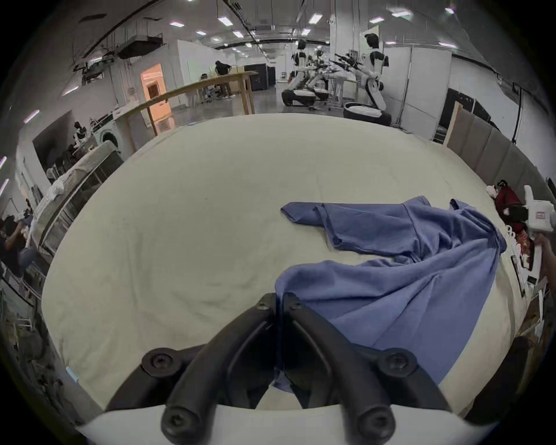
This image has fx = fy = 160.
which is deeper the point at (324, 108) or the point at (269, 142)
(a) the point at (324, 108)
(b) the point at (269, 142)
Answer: (a)
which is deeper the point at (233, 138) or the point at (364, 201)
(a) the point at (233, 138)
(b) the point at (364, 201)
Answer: (a)
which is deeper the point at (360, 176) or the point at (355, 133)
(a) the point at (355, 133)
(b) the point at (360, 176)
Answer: (a)
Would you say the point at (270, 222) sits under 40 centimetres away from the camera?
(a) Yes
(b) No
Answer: (a)
